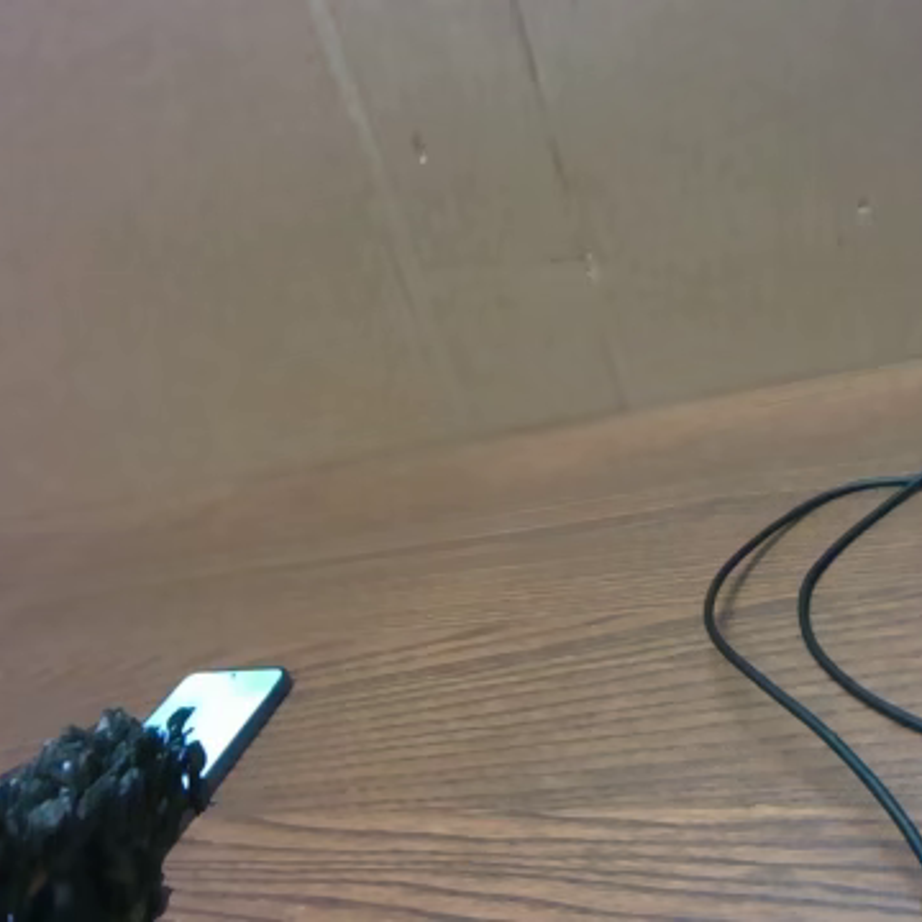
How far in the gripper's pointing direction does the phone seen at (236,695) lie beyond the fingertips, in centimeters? 27.9 cm
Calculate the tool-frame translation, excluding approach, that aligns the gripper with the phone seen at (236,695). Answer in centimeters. Left 18.9 cm / down 23.1 cm
